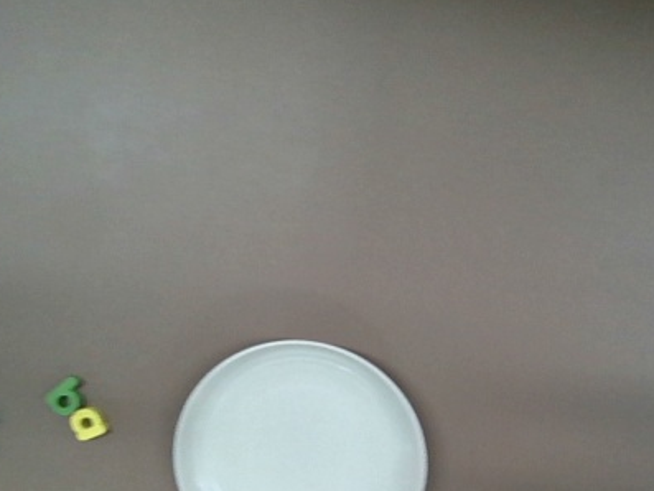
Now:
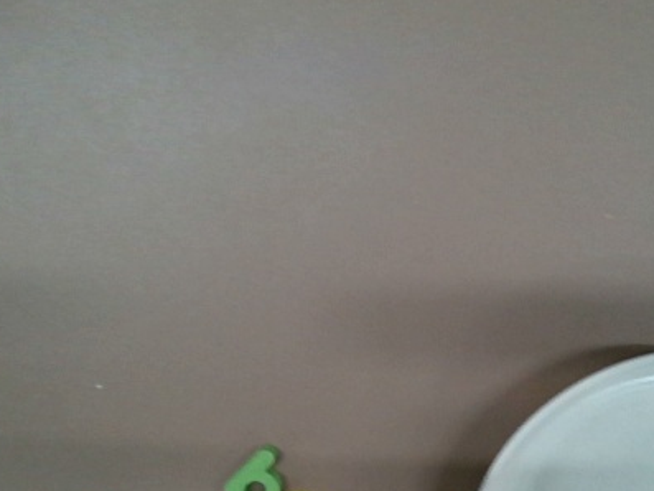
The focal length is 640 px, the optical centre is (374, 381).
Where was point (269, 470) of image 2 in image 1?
[74, 389]
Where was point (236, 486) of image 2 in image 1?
[52, 397]
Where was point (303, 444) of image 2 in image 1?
[95, 376]
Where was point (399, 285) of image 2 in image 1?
[154, 288]
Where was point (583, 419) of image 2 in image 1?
[252, 377]
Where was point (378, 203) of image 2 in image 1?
[144, 240]
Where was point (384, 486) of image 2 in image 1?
[141, 408]
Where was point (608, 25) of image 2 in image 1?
[272, 158]
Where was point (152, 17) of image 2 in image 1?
[29, 125]
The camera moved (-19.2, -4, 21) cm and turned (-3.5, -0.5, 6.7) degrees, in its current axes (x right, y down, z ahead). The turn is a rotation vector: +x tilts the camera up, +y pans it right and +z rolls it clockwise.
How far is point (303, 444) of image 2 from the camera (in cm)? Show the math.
Match in image 1: (95, 376)
Lens distortion: small
Corrected for the turn = (95, 376) rotated by (3.5, 0.5, -6.7) degrees = (100, 369)
Parallax in x = 100 - 303 = -203 px
Pixels from centre = 100 - 374 = -274 px
Depth = (focal length × move right - pixels from centre × move ahead) / parallax = (640 × (-19.2) - (-274) × 21) / (-203) = (-12288 - (-5754)) / (-203) = -6534 / (-203) = 32.2 cm
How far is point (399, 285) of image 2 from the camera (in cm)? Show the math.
Match in image 1: (154, 288)
Lens distortion: small
Corrected for the turn = (154, 288) rotated by (3.5, 0.5, -6.7) degrees = (146, 274)
Parallax in x = 146 - 399 = -253 px
Pixels from centre = 146 - 374 = -228 px
Depth = (focal length × move right - pixels from centre × move ahead) / parallax = (640 × (-19.2) - (-228) × 21) / (-253) = (-12288 - (-4788)) / (-253) = -7500 / (-253) = 29.6 cm
